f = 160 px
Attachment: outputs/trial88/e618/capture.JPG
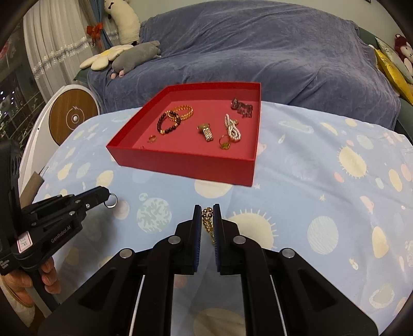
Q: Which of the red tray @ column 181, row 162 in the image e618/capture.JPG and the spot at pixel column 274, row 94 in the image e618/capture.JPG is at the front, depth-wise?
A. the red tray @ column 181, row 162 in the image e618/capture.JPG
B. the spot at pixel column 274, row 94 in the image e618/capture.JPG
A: A
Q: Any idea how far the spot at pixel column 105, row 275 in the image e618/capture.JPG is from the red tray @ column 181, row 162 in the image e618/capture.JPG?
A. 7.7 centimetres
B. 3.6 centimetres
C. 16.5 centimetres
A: C
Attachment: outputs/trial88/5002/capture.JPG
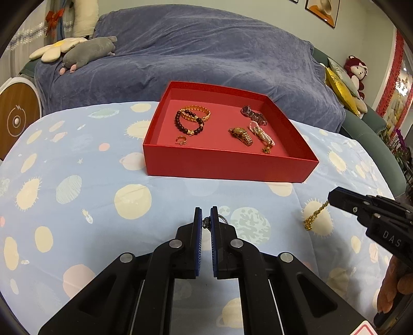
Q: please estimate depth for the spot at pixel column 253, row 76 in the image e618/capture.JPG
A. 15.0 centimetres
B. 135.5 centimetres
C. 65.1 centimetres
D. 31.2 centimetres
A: C
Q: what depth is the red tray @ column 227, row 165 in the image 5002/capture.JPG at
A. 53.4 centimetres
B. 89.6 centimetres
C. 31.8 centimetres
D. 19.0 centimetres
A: D
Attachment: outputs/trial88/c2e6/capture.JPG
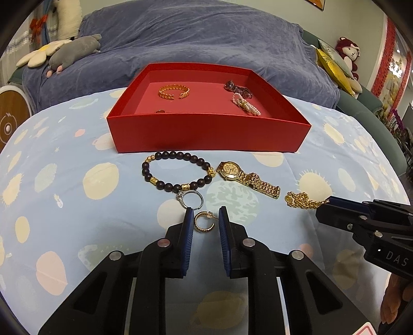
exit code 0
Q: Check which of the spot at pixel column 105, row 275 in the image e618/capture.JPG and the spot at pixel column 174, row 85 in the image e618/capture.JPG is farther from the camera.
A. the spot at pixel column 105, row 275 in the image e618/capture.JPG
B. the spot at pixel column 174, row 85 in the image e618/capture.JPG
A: B
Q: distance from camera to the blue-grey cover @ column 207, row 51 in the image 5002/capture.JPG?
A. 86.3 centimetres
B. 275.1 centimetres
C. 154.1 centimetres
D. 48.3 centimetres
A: A
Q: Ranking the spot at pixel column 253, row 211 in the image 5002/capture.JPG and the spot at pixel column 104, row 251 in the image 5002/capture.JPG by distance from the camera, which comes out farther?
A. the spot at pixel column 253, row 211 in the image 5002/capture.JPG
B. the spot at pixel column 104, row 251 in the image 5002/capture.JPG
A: A
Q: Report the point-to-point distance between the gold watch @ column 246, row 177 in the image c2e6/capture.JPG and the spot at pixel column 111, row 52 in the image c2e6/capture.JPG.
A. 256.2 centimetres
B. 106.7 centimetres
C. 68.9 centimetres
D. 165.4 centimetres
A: B
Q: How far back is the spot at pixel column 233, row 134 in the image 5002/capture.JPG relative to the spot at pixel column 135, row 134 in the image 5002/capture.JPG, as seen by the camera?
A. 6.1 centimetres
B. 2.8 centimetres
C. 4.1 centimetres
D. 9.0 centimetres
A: C
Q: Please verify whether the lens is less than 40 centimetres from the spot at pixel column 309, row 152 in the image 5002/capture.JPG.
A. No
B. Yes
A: B
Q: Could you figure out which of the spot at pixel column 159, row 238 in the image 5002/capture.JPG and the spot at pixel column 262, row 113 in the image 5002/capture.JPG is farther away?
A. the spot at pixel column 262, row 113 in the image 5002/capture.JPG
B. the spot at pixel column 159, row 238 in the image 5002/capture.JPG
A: A
